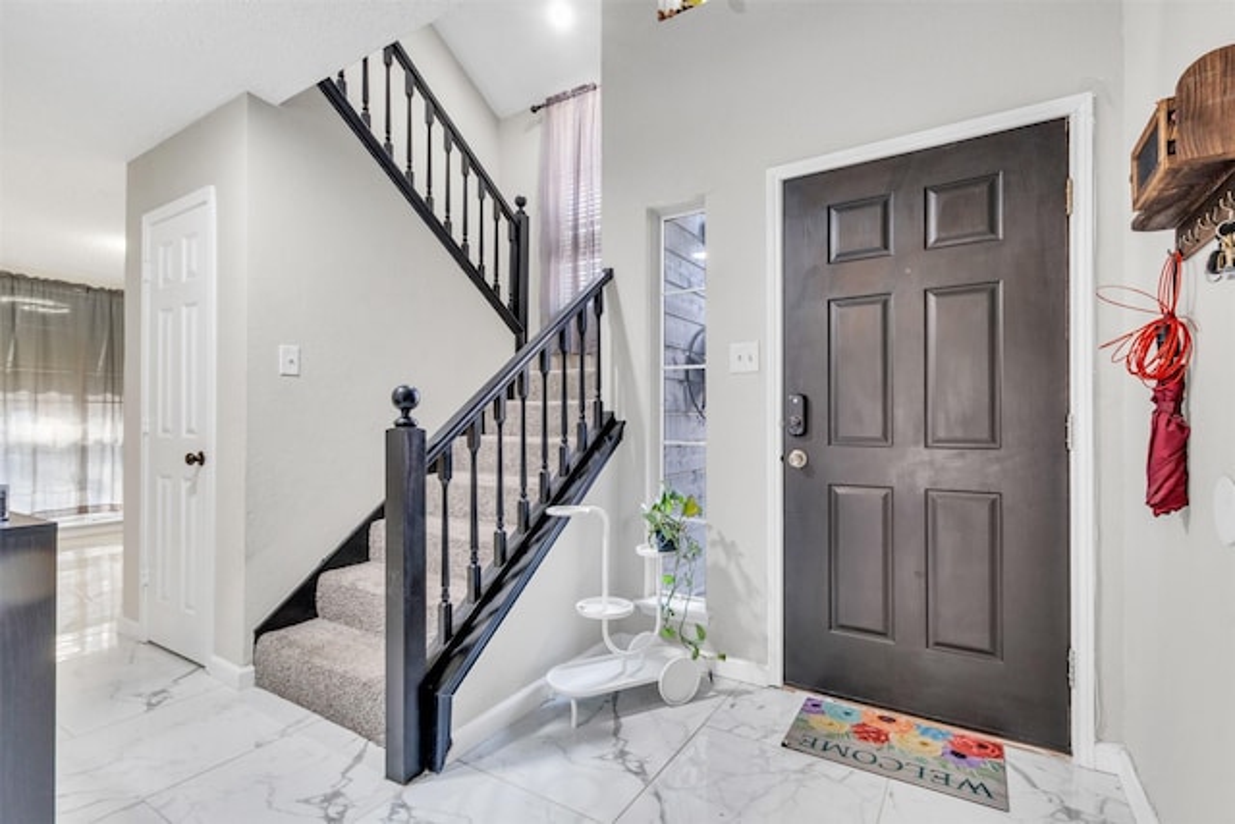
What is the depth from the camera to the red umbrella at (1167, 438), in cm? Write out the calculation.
Opposite edges: (1169, 379), (1168, 515)
Physical span parallel to the image plane ≈ 29.8 cm
Span in the image = √((1169 − 1168)² + (515 − 379)²) = 136 px
Focal length ≈ 600 px
Distance = focal length × physical span / span in the image = 600 × 29.8 / 136 = 131.5 cm
